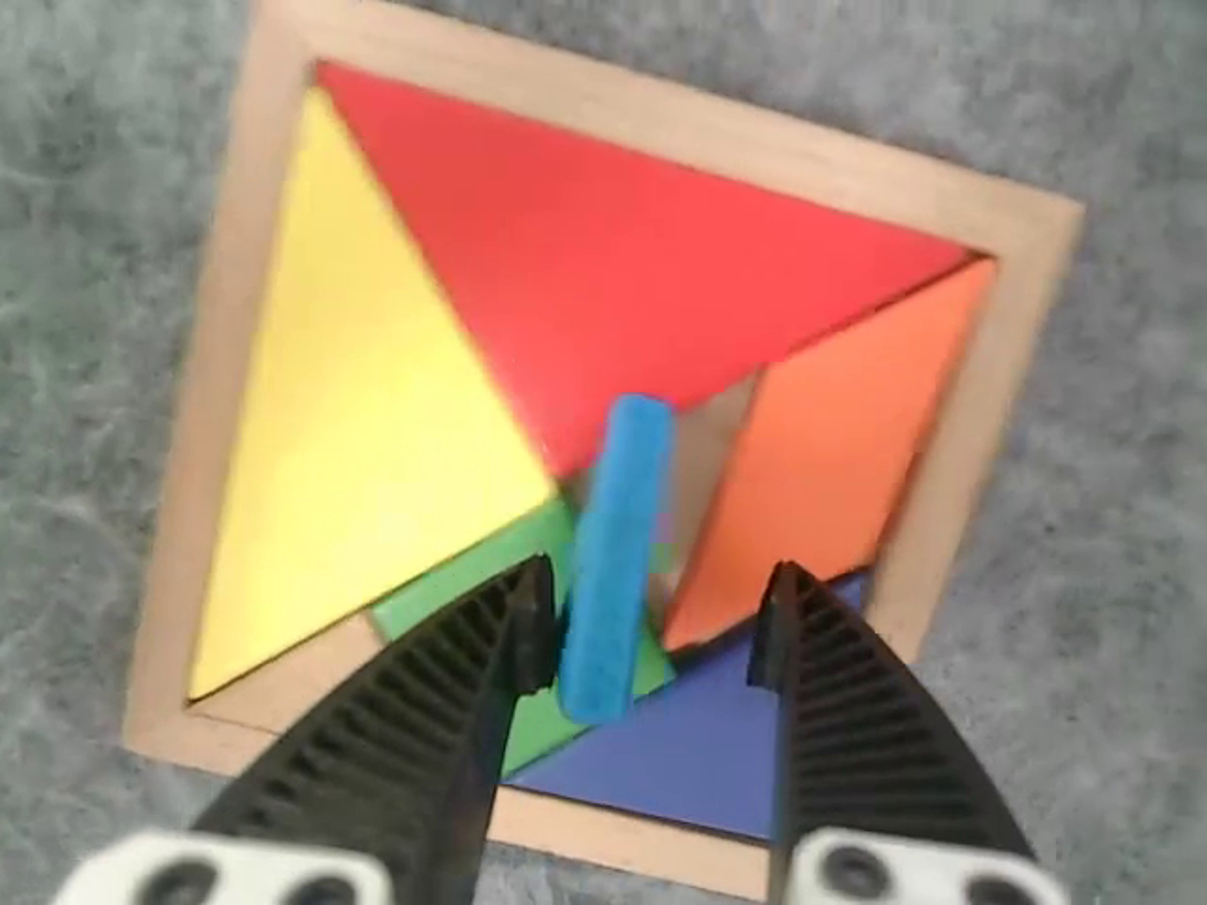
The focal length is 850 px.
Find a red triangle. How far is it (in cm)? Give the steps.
Pixel: (623, 246)
Endpoints: (554, 470), (646, 155)
Size in the image = sqrt((646 - 554)**2 + (470 - 155)**2) = 328 px
Real size ~ 4.8 cm
Depth = focal length * real size / size in the image = 850 * 4.8 / 328 = 12.4 cm
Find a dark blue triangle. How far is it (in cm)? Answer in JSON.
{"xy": [696, 743], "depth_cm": 13.9}
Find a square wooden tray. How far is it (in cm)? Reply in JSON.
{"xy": [210, 376], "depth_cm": 13.1}
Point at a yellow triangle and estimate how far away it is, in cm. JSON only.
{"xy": [368, 415], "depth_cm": 13.0}
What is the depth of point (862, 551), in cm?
13.3
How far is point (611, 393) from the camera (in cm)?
12.9
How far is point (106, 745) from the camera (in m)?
0.15
